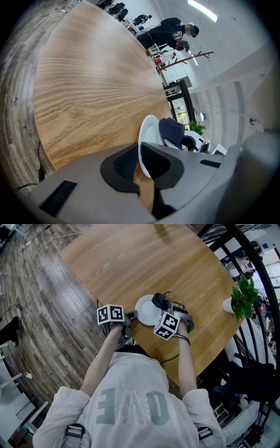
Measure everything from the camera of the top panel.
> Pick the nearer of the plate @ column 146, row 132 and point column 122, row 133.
point column 122, row 133
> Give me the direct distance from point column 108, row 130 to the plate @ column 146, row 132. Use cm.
9.1cm
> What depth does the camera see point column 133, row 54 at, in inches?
8.9in
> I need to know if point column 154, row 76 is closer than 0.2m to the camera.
no
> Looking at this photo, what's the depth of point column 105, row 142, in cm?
7.1cm
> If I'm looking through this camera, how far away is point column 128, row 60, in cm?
16.9cm
